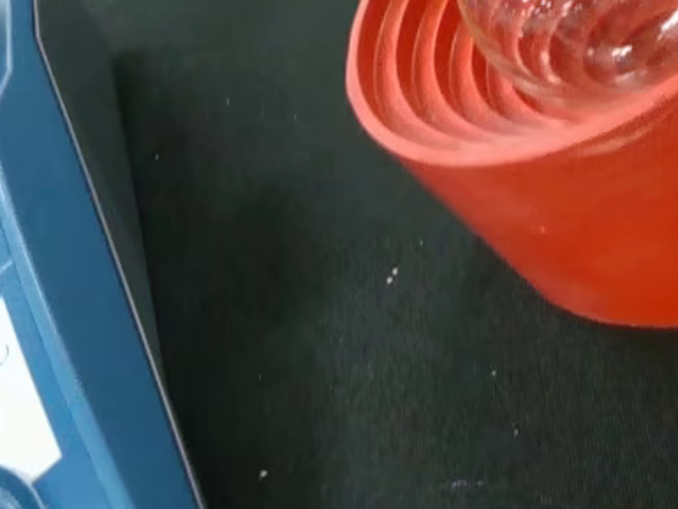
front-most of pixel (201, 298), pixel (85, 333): Pixel (85, 333).
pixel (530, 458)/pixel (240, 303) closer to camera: Pixel (530, 458).
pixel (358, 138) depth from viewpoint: 26.4 cm.
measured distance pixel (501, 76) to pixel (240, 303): 9.5 cm.
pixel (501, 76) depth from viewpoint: 19.1 cm.
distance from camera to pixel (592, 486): 16.9 cm.
